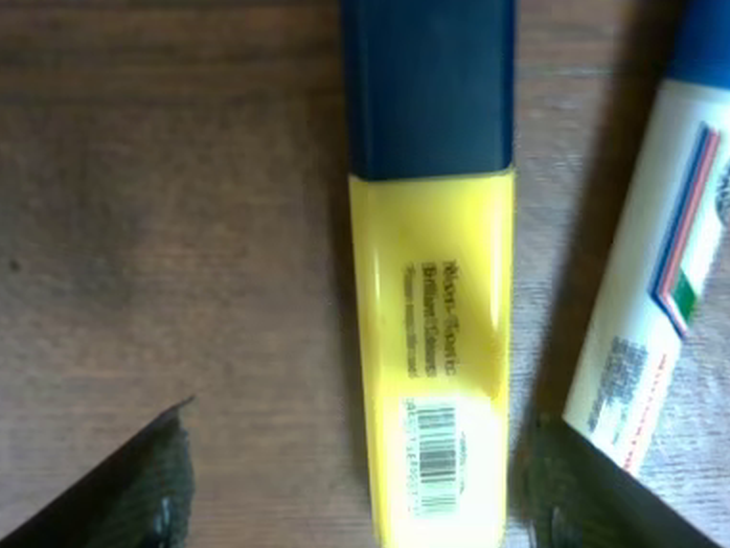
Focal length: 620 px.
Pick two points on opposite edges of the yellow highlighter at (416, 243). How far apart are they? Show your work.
Real size ≈ 2.4 cm
Edges: (355, 243), (510, 243)
Size in the image = 510 - 355 = 155 px
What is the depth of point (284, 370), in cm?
12.0
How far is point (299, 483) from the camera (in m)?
0.13
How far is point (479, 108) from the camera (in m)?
0.09
